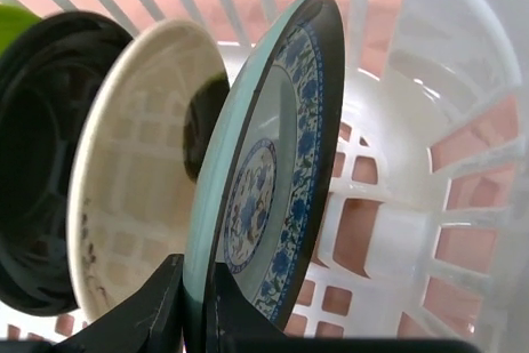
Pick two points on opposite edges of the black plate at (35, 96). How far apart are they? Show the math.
True size ≈ 12.5 cm
Edges: (4, 301), (62, 14)
Apparent size = √((62 − 4)² + (301 − 14)²) = 293 px
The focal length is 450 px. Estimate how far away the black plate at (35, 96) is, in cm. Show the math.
Depth = focal length × true size ÷ apparent size = 450 × 12.5 ÷ 293 = 19.2 cm
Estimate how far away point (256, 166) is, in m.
0.173
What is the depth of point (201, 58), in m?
0.216
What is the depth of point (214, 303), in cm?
10.3
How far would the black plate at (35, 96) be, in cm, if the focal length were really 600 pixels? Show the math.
Depth = focal length × true size ÷ apparent size = 600 × 12.5 ÷ 293 = 25.6 cm
